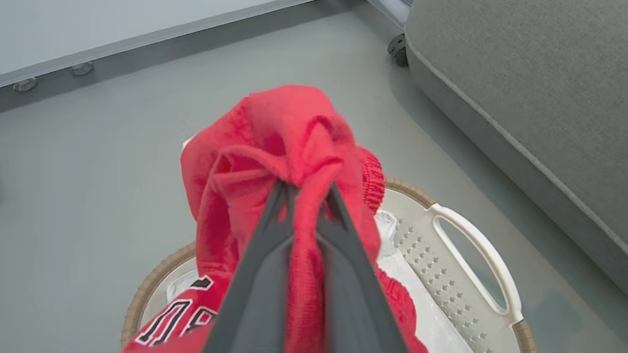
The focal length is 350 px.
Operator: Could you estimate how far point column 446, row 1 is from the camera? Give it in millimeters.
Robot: roughly 434 mm
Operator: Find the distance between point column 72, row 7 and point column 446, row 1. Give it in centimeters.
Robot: roughly 50.1 cm
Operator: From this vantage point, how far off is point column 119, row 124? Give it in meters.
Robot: roughly 0.529 m
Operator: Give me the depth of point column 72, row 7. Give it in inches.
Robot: roughly 17.6 in
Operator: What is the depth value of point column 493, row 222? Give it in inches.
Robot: roughly 19.9 in
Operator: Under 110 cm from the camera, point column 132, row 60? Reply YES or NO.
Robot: YES
